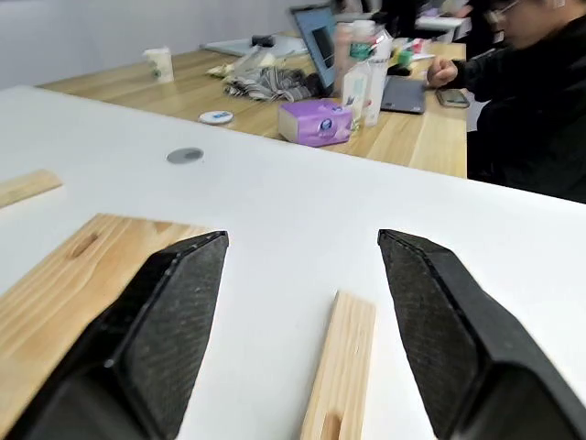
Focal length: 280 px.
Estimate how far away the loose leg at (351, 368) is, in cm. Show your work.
Real size ≈ 3.8 cm
Edges: (318, 365), (370, 371)
Size in the image = √((370 - 318)² + (371 - 365)²) = 52 px
Depth = focal length × real size / size in the image = 280 × 3.8 / 52 = 20.5 cm
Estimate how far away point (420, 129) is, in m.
0.645
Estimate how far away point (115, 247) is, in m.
0.278
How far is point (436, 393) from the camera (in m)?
0.064
